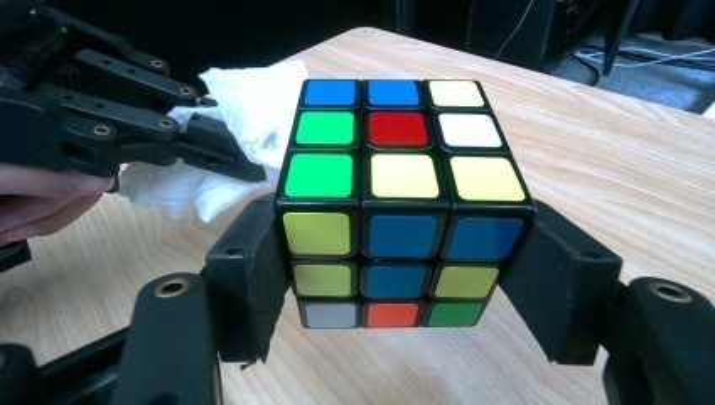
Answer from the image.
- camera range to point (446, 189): 2.8 inches
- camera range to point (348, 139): 3.2 inches
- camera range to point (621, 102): 12.8 inches
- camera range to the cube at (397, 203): 2.7 inches
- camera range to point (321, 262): 3.2 inches
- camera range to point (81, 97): 5.4 inches
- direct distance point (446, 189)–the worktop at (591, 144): 11.0 inches
